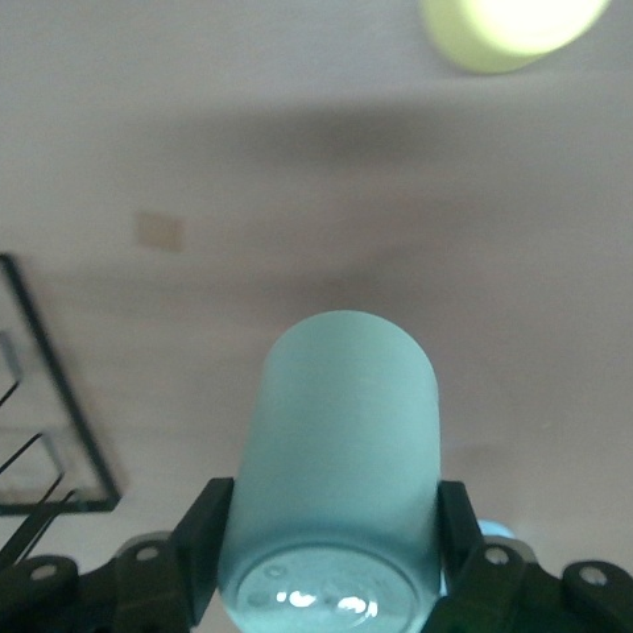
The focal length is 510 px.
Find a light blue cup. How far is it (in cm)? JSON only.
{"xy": [331, 550], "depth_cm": 11.0}
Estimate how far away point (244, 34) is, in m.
0.265
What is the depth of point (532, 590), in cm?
10.7
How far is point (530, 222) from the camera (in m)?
0.308
